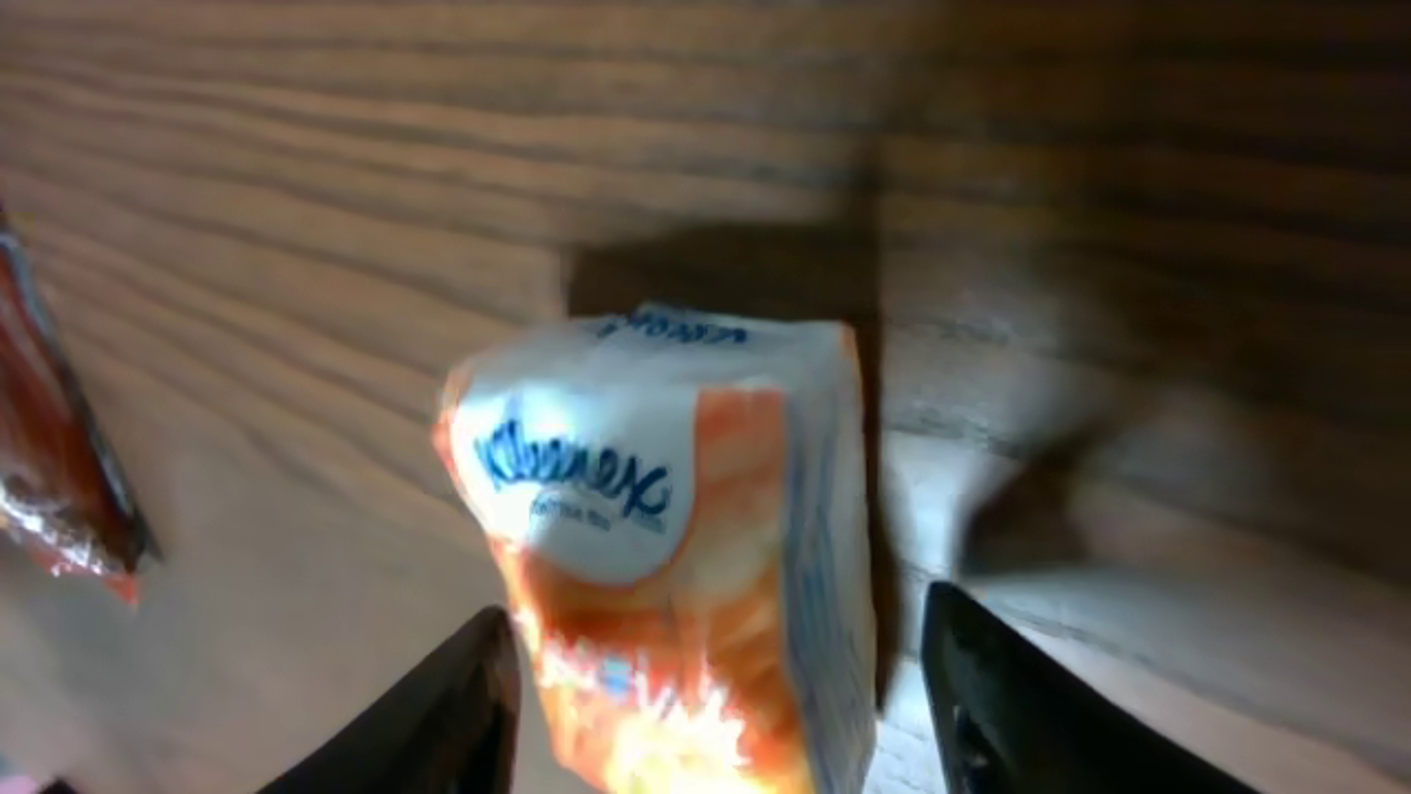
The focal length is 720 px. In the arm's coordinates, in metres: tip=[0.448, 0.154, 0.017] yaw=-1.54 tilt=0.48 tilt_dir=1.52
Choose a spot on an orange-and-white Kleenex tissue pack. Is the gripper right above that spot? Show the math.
Orange-and-white Kleenex tissue pack: at (664, 554)
Spot straight below the gripper: (697, 656)
Gap right in the image ≈ 0.000 m
Gap up in the image ≈ 0.021 m
Image right, in the arm's axes = (cos(yaw), sin(yaw)) = (cos(-1.54), sin(-1.54)) = (0.031, -1.000)
Image up, in the arm's axes = (-sin(yaw), cos(yaw)) = (1.000, 0.031)
Move = gap right × image right + gap up × image up = 0.000 × (0.031, -1.000) + 0.021 × (1.000, 0.031) = (0.021, 0.001) m
New position = tip + move = (0.448, 0.154) + (0.021, 0.001) = (0.469, 0.155) m
Distance to move = √(0.021² + 0.001²) = 0.021 m
Lined up (within 0.02 m)? 0.021 ≥ 0.02, so no
